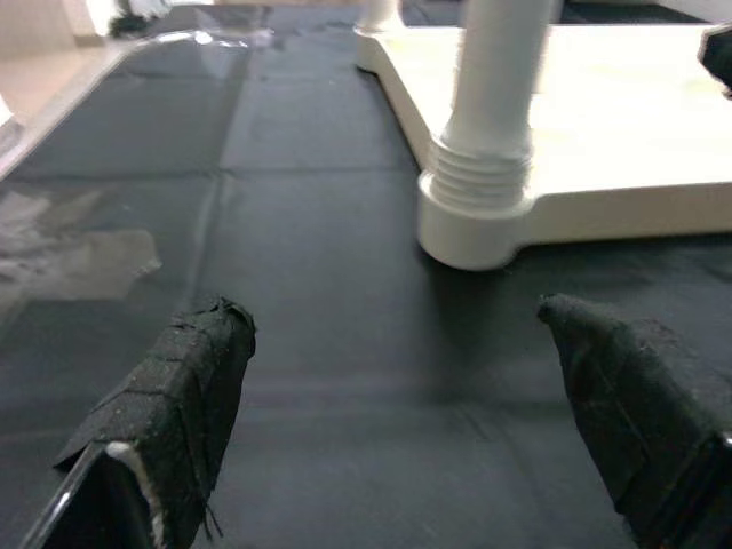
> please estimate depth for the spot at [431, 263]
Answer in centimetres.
25.5
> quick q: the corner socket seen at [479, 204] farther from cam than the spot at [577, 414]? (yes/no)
yes
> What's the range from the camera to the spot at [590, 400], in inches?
3.3
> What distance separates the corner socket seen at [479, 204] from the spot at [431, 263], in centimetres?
4.6
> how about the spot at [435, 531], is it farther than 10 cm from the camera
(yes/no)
yes
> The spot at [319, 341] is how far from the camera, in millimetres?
212
